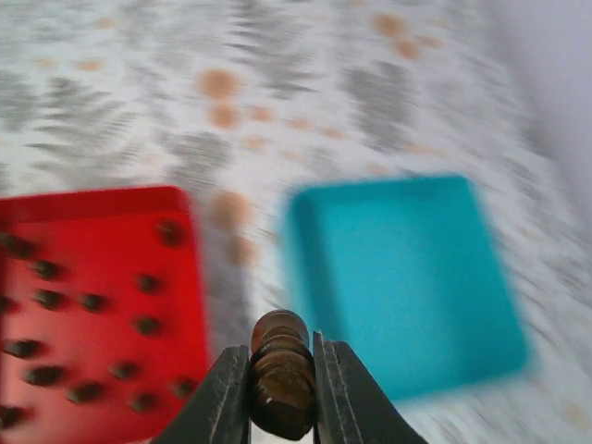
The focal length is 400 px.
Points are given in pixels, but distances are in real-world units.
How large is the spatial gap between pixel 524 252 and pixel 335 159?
0.22 meters

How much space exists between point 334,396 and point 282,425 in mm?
11

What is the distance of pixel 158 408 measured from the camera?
303 mm

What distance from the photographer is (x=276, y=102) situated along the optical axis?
0.43 metres

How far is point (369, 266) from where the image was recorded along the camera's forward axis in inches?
15.08

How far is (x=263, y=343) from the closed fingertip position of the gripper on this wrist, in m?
0.009

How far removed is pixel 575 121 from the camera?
461 millimetres

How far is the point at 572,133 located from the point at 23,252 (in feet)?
1.89

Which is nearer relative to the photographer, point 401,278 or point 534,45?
point 401,278

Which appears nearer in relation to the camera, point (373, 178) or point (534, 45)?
point (373, 178)

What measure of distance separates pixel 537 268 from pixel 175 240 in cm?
36.9

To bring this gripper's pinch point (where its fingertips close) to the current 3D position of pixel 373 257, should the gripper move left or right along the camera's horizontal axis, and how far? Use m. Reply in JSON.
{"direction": "right", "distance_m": 0.076}

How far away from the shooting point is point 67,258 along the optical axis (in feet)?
1.08

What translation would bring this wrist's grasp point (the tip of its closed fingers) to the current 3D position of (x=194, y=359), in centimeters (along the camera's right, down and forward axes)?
(-8.1, 7.8, 22.7)

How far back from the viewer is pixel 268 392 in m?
0.07

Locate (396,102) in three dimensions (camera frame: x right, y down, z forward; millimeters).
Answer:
(115, -138, 464)

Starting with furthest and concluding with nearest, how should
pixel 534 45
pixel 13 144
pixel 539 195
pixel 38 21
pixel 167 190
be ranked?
pixel 534 45 → pixel 539 195 → pixel 38 21 → pixel 13 144 → pixel 167 190

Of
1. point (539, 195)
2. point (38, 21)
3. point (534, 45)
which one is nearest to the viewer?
point (38, 21)

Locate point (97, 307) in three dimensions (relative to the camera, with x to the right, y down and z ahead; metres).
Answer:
(-0.164, 0.071, 0.319)

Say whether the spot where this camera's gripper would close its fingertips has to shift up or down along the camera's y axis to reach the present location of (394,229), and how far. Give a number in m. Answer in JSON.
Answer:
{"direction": "up", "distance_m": 0.027}

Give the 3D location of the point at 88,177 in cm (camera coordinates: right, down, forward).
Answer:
(-19.3, -4.2, 35.9)

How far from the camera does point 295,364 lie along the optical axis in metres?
0.08

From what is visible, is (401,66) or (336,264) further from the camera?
(401,66)

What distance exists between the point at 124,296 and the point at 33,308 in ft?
0.23

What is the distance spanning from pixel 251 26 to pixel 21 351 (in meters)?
0.40

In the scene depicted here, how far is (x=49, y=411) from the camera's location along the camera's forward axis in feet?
0.94

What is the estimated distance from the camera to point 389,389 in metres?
0.35
